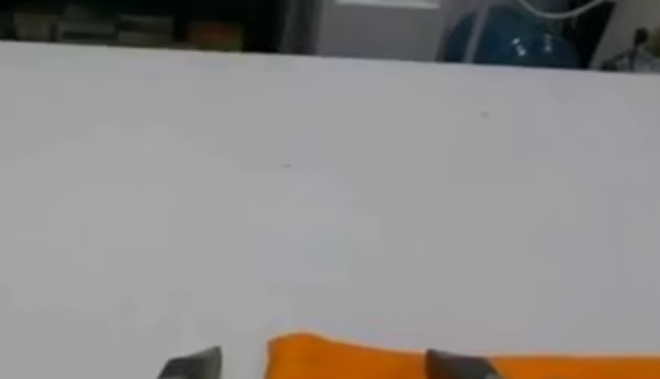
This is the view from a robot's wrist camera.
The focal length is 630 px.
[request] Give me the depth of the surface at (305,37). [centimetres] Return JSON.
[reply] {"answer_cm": 154.3}
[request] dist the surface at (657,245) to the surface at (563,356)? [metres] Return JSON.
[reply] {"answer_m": 0.102}
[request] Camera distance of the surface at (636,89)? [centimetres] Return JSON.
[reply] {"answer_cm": 44.8}
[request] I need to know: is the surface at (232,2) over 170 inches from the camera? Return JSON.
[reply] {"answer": false}
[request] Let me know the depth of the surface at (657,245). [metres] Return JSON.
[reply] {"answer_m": 0.313}
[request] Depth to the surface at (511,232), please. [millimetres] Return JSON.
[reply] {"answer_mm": 305}
